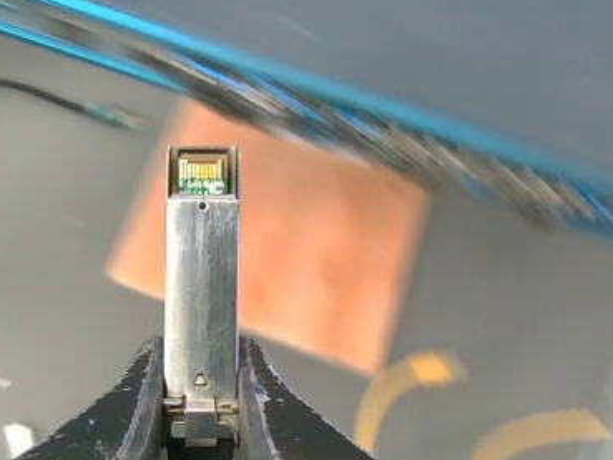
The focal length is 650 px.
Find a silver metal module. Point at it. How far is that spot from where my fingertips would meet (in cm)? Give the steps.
Where the fingertips would meet: at (204, 352), depth ≈ 14.9 cm
Silver metal module: at (200, 349), depth ≈ 12.0 cm
Forward = object depth - fingertip depth = 12.0 - 14.9 = -2.9 cm
Right of the fingertips ≈ 0.0 cm
Down from the fingertips ≈ -0.5 cm
Distance = √(forward² + right² + down²) = √((-2.9)² + 0.0² + (-0.5)²) = 2.9 cm
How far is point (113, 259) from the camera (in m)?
0.533
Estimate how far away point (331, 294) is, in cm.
52.4
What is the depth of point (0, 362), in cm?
50.2
